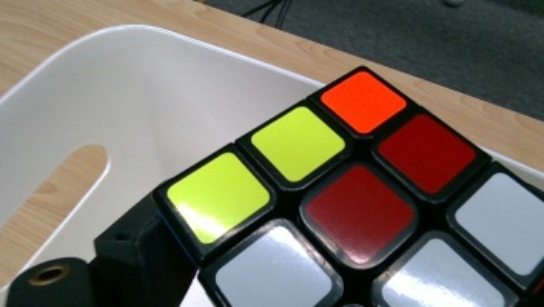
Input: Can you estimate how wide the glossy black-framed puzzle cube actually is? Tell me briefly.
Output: Best guess: 2.0 cm.
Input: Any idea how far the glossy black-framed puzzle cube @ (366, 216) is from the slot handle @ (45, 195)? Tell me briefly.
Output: About 31.2 cm.
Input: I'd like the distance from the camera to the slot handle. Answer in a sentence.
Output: The camera is 27.6 cm from the slot handle.
